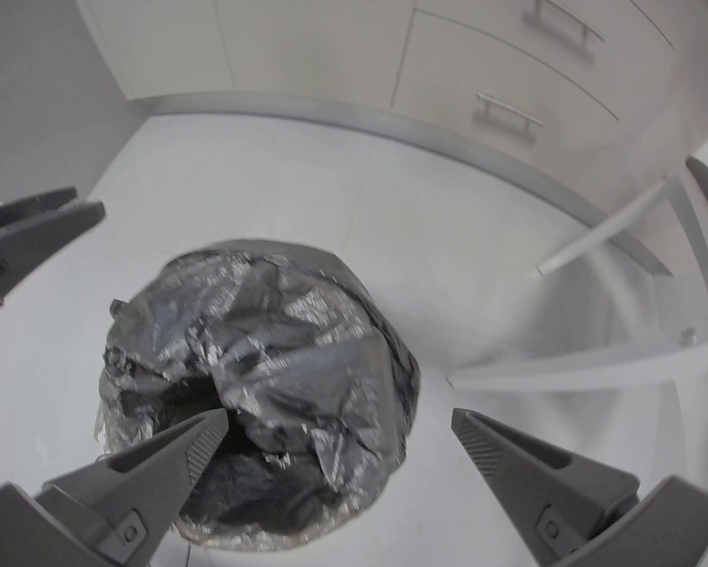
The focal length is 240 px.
(1) Checking: how far is the surface at (189, 268) from my camera right now?
A: 7 centimeters B: 16 centimeters C: 2 centimeters D: 3 centimeters
Solution: B
(2) Could you figure out which of the surface at (298, 135) and the surface at (516, 150) is farther away?
A: the surface at (298, 135) B: the surface at (516, 150)
Solution: A
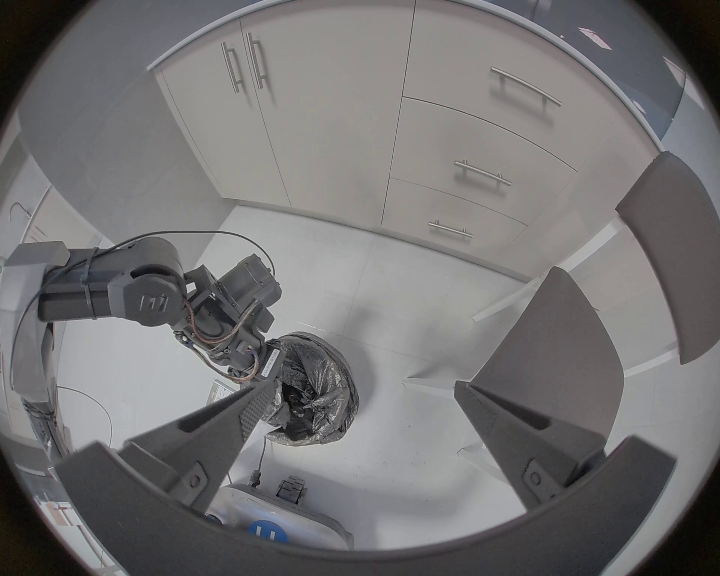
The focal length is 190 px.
(3) Checking: how far is the surface at (258, 360) from my camera right now?
A: 12 centimeters B: 7 centimeters C: 44 centimeters D: 23 centimeters
Solution: D
(4) Could you figure out which of the surface at (294, 382) and the surface at (295, 239) is farther away?
A: the surface at (295, 239) B: the surface at (294, 382)
Solution: A
